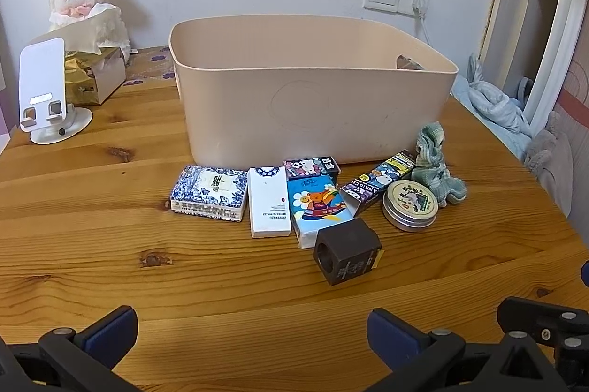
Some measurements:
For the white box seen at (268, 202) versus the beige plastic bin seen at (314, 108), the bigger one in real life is the beige plastic bin.
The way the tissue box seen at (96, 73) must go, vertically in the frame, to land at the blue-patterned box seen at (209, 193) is down.
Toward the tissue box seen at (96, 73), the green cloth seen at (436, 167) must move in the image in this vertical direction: up.
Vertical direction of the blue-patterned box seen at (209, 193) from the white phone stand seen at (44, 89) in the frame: down
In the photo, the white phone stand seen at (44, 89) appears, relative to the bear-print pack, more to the left.
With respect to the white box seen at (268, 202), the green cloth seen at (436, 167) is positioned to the right in the frame.
